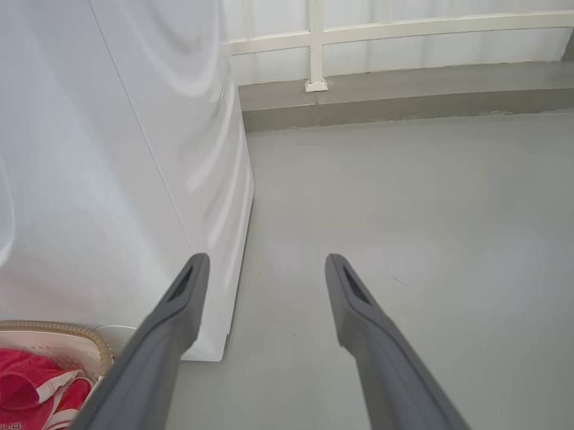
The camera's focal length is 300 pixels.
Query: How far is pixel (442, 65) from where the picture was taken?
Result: 121cm
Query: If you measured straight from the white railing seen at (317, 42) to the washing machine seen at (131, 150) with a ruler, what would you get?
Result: 97cm
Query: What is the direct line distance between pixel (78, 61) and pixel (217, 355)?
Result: 39cm
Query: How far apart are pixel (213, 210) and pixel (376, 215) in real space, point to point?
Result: 42cm
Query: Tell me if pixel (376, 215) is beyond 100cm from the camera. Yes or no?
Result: no
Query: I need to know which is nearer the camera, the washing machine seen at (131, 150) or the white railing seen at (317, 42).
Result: the washing machine
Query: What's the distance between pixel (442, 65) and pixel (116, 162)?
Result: 134cm
